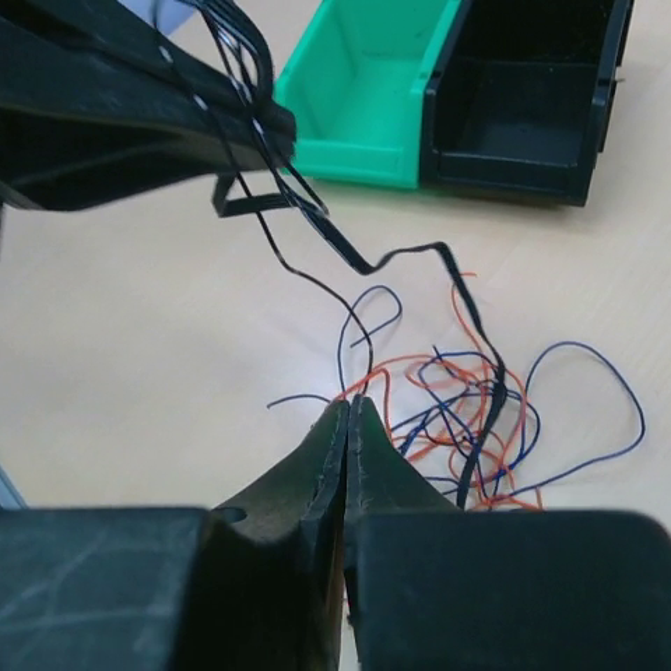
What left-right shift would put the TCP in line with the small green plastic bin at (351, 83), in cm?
1.1 cm to the left
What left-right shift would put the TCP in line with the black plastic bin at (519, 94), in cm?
13.1 cm to the right
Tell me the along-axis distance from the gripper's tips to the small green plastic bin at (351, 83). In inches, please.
17.0 in
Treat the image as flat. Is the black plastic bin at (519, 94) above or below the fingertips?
above
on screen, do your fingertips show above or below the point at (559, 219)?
below
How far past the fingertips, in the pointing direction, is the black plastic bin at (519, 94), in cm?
37.3 cm
